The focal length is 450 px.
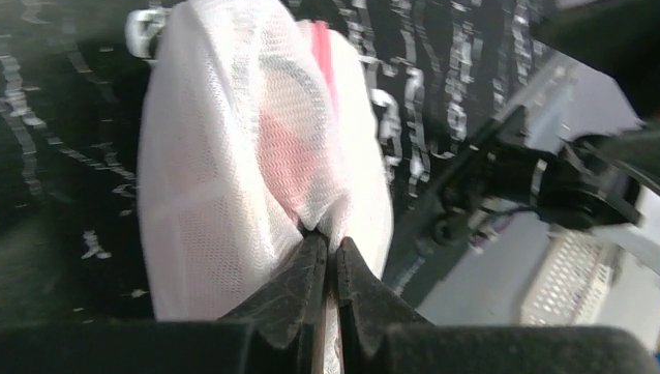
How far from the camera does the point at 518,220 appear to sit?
0.64 m

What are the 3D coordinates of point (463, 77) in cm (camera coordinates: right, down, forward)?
(12.8, -10.4, 42.3)

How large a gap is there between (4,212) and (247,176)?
0.385 ft

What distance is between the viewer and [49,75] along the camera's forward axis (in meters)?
0.17

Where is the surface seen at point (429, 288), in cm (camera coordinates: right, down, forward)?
(10.5, 10.7, 47.0)

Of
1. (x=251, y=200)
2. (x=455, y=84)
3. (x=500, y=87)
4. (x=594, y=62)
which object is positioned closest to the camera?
(x=251, y=200)

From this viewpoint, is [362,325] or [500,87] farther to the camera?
[500,87]

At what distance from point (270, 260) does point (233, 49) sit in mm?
59

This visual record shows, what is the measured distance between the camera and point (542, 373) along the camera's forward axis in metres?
0.03

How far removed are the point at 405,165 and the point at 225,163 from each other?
27.5 cm

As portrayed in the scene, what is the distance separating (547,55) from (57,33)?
22.73 inches

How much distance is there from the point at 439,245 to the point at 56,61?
376 millimetres

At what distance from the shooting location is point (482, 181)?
18.93 inches

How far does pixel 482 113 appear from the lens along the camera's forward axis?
0.47 meters

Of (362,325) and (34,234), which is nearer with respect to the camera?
(362,325)

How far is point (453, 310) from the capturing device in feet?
1.75

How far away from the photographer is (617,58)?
0.26 m

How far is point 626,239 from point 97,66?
46.5cm

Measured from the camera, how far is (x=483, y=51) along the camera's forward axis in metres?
0.44

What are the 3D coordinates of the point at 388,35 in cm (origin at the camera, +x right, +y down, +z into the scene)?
(4.3, -11.0, 32.4)

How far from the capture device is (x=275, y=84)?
0.13 m

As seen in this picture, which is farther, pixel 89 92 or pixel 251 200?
pixel 89 92

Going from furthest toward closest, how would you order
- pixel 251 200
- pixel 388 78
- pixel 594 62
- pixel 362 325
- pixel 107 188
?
1. pixel 388 78
2. pixel 594 62
3. pixel 107 188
4. pixel 251 200
5. pixel 362 325
